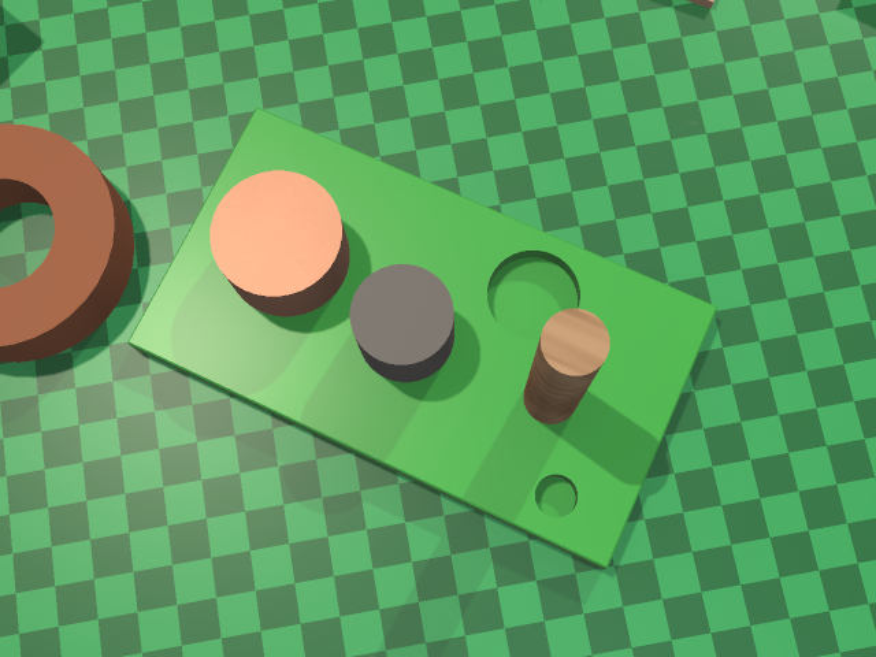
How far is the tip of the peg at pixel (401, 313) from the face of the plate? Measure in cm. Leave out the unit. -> 2
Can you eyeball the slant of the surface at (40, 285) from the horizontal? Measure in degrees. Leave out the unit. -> 0
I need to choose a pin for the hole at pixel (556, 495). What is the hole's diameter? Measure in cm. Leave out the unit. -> 1
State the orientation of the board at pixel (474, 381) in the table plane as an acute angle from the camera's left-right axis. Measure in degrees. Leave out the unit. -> 25
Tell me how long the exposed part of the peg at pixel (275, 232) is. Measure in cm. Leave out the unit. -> 2
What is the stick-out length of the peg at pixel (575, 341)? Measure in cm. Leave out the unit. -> 7
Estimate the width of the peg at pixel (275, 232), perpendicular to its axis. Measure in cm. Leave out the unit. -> 4
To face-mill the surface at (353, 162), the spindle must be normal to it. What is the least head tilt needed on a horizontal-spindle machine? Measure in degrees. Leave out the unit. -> 90
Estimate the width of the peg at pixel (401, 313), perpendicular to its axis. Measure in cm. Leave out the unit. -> 3
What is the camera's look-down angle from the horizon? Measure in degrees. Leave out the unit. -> 76
